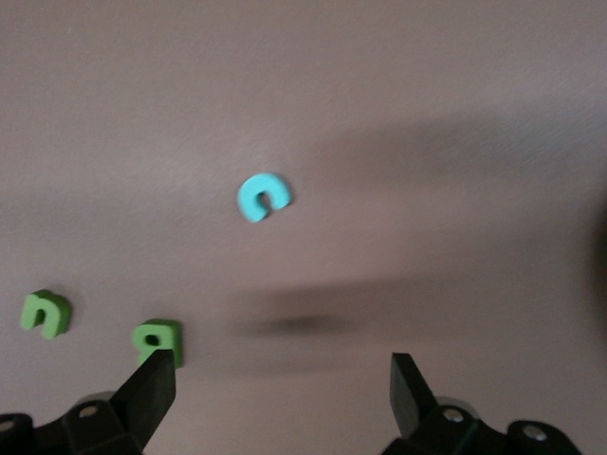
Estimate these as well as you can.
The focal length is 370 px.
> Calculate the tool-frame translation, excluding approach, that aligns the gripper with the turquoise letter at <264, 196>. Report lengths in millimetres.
12 millimetres to the left; 78 millimetres up
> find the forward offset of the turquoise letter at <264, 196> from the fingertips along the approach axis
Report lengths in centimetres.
3.9 centimetres
